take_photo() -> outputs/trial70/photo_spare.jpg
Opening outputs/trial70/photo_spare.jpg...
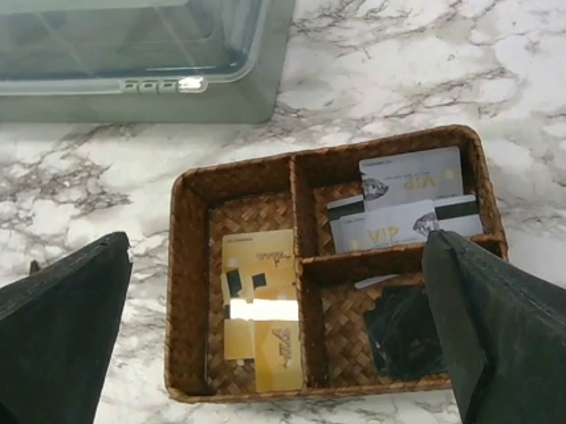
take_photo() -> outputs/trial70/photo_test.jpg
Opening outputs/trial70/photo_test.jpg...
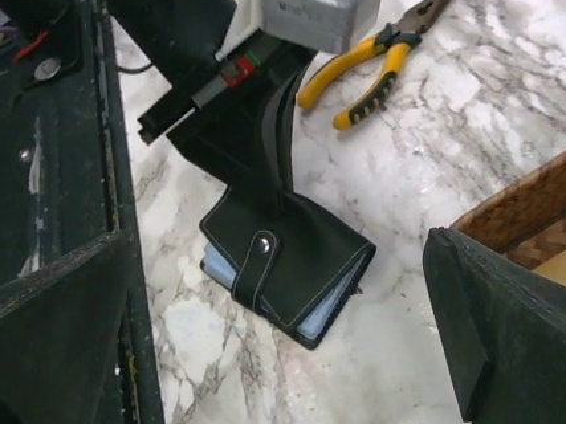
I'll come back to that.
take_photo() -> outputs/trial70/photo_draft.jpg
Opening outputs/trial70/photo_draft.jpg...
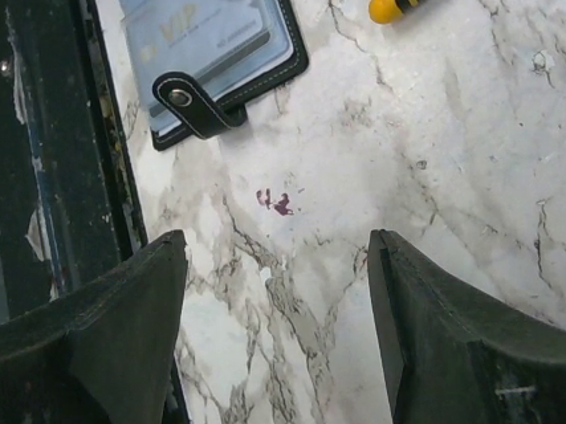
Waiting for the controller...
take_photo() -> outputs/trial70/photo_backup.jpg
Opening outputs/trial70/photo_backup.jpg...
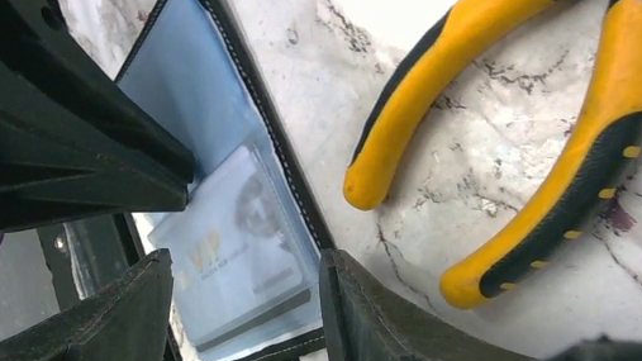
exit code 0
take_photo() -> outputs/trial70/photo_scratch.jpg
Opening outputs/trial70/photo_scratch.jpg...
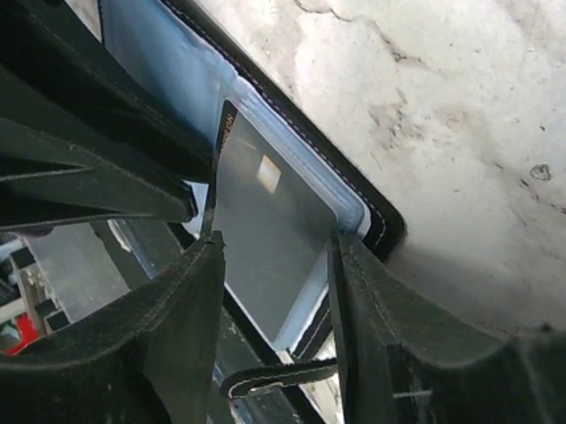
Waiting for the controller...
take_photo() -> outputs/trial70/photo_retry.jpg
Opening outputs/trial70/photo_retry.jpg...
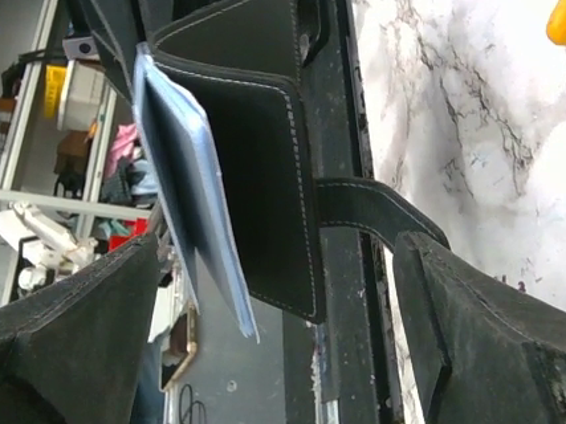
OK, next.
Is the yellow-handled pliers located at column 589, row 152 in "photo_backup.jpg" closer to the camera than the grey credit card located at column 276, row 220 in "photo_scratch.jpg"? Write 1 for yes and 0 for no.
1
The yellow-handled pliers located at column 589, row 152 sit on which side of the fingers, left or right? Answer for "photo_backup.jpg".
Right.
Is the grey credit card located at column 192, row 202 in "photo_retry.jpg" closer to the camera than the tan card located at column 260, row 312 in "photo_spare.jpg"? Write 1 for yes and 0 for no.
1
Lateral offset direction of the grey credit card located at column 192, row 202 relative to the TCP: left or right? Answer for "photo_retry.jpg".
Left.
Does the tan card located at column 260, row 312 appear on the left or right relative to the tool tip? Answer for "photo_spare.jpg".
Left.
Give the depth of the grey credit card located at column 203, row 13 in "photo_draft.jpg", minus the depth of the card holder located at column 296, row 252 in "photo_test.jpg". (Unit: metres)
-0.07 m.
